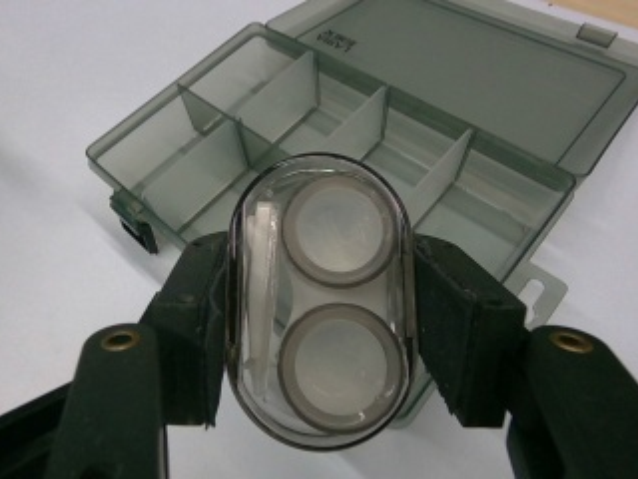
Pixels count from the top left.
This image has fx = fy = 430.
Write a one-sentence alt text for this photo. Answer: A black gripper holds a small clear case with two round lids above an open, empty compartment box.
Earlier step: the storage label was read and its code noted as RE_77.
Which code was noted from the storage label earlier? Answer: RE_77
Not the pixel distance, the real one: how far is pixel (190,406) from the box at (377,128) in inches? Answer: About 8.0 in.
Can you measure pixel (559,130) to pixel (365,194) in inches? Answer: About 8.4 in.
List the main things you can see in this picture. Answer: Gripper fingers, oval case, divided box, white surface
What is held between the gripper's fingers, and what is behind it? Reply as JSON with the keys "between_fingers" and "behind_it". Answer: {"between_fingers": "clear oval case", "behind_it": "open divided plastic box"}
